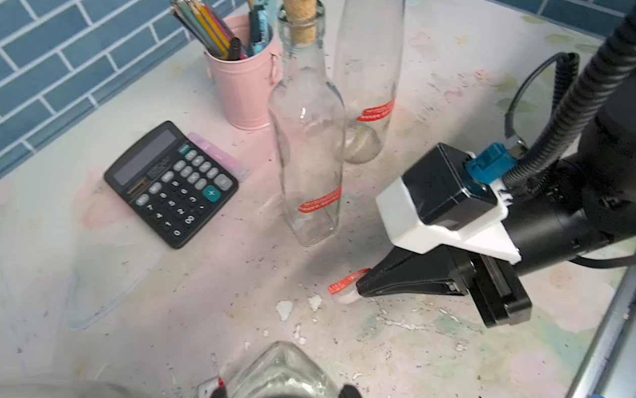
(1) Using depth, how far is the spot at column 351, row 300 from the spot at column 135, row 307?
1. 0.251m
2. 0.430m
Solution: 1
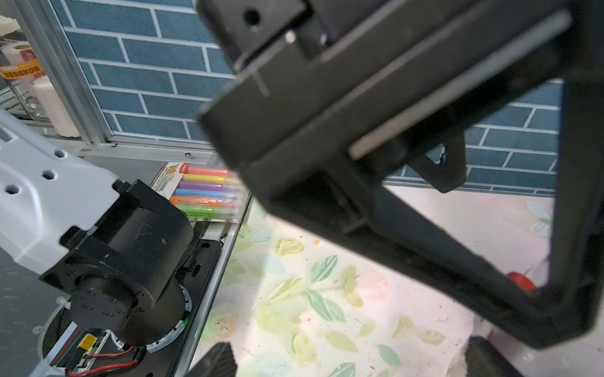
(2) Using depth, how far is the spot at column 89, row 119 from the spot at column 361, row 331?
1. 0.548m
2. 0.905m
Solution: 1
